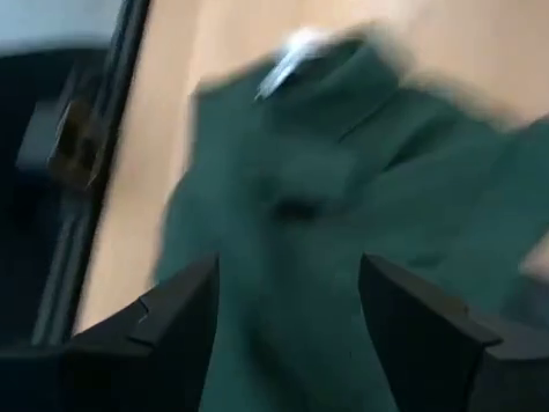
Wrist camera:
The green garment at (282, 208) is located 0.14 m from the end effector's fingertips.
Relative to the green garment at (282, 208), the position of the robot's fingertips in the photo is lower.
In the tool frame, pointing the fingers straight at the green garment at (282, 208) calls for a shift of 0.01 m to the right and 0.03 m down.
